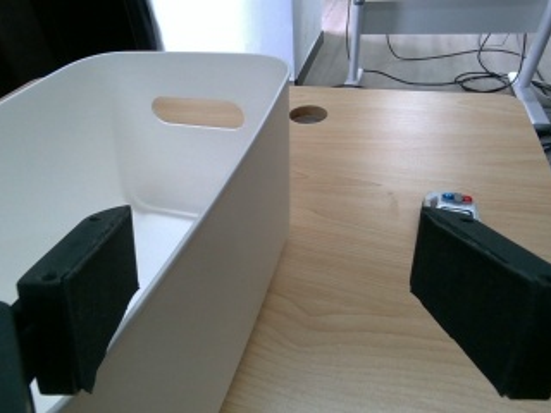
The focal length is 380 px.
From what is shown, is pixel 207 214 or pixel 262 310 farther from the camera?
pixel 262 310

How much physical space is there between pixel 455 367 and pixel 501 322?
19.7cm

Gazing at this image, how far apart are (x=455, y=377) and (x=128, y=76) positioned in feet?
1.051

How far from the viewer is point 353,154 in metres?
0.421

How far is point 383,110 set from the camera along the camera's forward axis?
48.9 centimetres

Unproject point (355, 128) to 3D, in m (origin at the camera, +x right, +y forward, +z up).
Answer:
(0.095, 0.462, 0.095)

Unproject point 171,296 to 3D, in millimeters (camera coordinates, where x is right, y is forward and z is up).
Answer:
(-37, 128, -32)

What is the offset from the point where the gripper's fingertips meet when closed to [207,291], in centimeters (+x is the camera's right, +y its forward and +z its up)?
(-2.8, 4.7, -3.1)

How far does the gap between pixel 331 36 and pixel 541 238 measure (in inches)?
99.08

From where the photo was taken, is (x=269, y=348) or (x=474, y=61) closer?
(x=269, y=348)

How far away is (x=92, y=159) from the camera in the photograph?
1.002 ft

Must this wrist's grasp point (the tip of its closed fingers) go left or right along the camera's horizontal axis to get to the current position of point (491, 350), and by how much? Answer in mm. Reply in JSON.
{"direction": "right", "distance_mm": 43}

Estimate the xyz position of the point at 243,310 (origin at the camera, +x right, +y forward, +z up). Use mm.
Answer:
(-20, 226, -63)

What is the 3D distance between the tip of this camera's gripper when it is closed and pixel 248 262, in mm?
108

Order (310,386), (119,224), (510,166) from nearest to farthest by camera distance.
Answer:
(119,224), (310,386), (510,166)

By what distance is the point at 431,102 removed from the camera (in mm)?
498

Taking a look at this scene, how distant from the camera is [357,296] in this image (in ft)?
0.923

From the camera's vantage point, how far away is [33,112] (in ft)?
0.823

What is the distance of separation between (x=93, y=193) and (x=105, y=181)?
1.9 centimetres

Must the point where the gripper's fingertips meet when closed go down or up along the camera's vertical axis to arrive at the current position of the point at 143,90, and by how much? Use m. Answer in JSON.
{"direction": "up", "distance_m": 0.104}

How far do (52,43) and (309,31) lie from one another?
1.355 metres

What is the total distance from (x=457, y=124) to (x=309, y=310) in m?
0.309

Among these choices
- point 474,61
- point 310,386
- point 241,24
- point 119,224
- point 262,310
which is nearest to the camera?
point 119,224

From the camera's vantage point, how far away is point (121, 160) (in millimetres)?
335

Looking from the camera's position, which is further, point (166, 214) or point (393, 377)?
point (166, 214)

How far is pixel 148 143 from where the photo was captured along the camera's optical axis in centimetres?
32.8

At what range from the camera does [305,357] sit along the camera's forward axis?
248 mm
